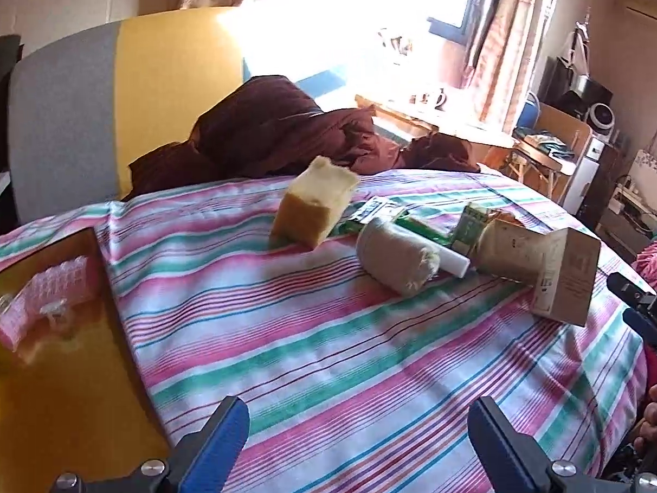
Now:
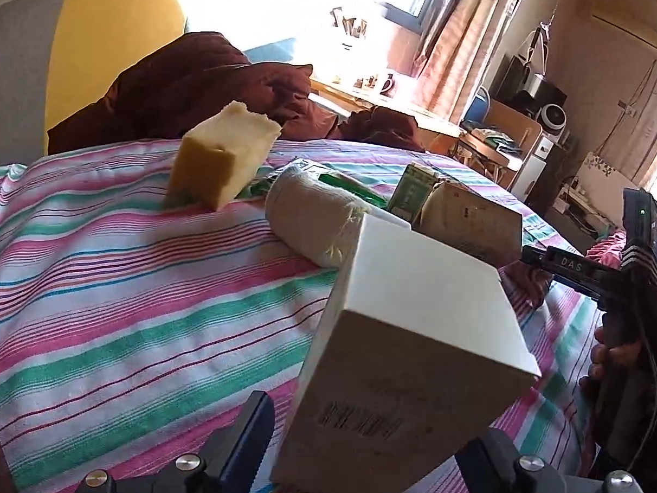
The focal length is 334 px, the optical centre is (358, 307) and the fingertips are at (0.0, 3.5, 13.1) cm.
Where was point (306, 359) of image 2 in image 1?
[396, 364]
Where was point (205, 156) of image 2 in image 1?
[303, 208]
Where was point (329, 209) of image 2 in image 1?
[407, 253]
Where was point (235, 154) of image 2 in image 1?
[329, 208]
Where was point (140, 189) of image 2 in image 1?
[247, 232]
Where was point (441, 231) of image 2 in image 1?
[494, 258]
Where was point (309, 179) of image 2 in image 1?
[390, 228]
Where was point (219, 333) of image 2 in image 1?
[335, 348]
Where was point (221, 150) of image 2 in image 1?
[317, 204]
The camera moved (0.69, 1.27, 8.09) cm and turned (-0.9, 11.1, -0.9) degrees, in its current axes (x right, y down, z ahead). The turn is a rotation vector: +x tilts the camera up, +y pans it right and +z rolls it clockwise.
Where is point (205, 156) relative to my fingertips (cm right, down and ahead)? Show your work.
Same point in image 1: (303, 208)
Lens distortion: too large to triangulate
Depth: about 22.1 cm
Right of the camera: about -11.9 cm
Down from the camera: about -11.7 cm
Offset = (right, down, depth) - fingertips = (-11.9, -11.7, 22.1) - (0.0, 3.5, 13.1) = (-11.9, -15.2, 9.0) cm
Between the fingers? no
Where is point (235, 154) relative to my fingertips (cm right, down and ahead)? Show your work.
Same point in image 1: (329, 208)
Lens distortion: too large to triangulate
Depth: about 22.4 cm
Right of the camera: about -9.4 cm
Down from the camera: about -11.7 cm
Offset = (right, down, depth) - fingertips = (-9.4, -11.7, 22.4) - (0.0, 3.5, 13.1) = (-9.4, -15.2, 9.3) cm
Between the fingers? no
